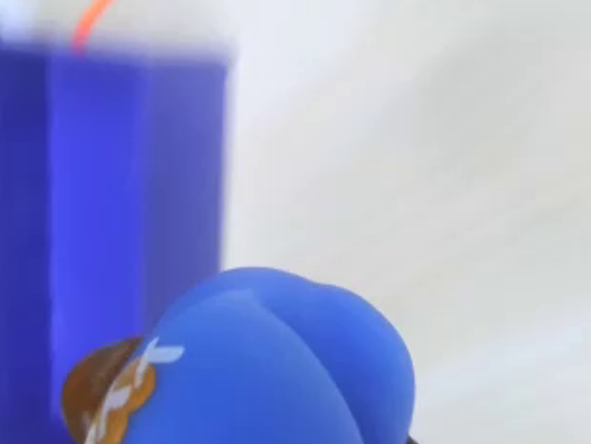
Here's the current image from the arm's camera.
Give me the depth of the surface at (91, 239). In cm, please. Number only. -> 30.6
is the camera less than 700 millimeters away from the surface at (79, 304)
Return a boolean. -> True
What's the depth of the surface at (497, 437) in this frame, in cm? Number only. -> 22.6
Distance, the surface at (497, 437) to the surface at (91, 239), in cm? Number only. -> 19.2
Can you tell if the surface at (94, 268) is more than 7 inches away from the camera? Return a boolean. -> True
